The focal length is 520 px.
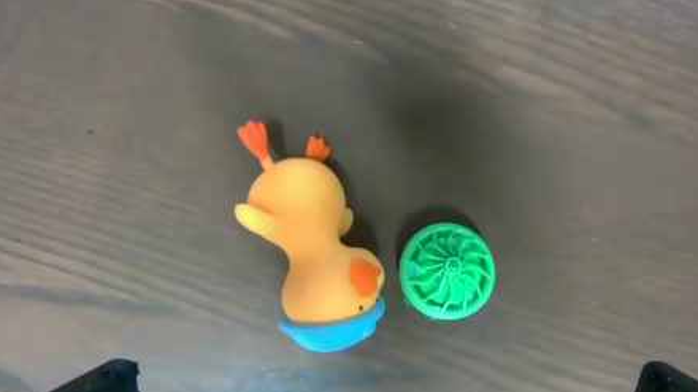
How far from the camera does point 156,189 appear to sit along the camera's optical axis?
0.31 m

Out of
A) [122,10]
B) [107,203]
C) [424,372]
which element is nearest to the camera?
[424,372]

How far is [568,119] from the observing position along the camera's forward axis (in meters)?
0.33

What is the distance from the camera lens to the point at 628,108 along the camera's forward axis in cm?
33.0

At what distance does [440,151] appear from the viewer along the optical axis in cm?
31.8

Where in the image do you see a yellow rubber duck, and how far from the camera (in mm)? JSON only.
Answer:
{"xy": [314, 257], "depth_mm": 252}

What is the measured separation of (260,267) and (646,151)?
0.25 m

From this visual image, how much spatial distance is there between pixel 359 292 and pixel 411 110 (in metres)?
0.13

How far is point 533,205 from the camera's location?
0.31m

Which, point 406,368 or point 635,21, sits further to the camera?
point 635,21

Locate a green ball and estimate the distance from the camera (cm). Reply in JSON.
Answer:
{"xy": [448, 270], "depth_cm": 26.7}

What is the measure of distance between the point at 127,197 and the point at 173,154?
0.117 ft

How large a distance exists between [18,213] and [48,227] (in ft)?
0.06

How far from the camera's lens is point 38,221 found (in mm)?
299

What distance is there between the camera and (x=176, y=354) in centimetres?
28.1

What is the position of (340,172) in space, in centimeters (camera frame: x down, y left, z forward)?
(-1.4, 0.5, 31.2)

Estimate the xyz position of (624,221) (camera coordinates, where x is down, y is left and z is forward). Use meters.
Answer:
(0.016, -0.171, 0.308)

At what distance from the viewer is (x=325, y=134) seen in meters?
0.32

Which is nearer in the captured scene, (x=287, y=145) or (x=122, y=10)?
(x=287, y=145)
